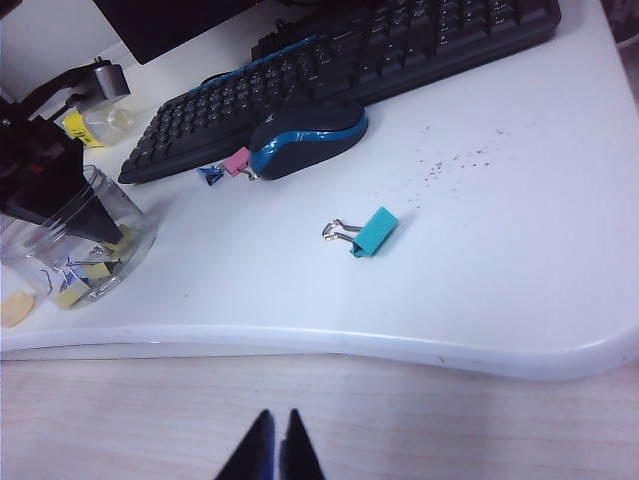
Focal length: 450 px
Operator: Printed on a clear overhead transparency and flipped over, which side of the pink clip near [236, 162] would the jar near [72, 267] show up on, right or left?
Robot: Right
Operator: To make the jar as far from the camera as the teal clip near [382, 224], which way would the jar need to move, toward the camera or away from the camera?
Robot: Toward the camera
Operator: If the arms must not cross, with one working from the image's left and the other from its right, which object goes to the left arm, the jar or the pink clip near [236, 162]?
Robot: The jar
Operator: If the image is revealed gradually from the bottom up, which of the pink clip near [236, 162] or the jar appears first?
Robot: The jar
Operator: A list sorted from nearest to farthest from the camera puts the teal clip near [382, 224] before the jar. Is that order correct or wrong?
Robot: Correct
